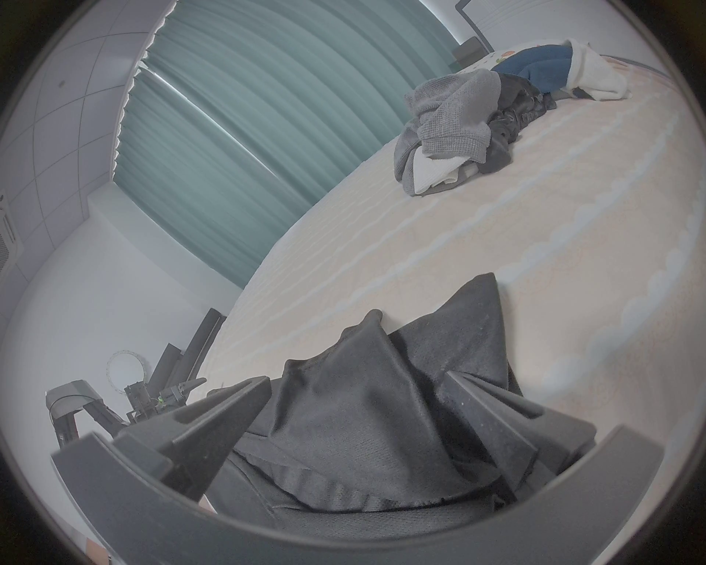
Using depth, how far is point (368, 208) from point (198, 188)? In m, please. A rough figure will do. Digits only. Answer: 2.0
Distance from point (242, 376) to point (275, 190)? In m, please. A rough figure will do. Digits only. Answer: 1.6
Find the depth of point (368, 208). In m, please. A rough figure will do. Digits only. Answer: 0.4
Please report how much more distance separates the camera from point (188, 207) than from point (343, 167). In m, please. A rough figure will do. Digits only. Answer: 0.2
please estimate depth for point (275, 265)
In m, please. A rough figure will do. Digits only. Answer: 0.8
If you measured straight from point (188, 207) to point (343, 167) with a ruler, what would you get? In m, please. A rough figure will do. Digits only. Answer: 1.7
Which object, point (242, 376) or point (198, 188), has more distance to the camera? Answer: point (198, 188)
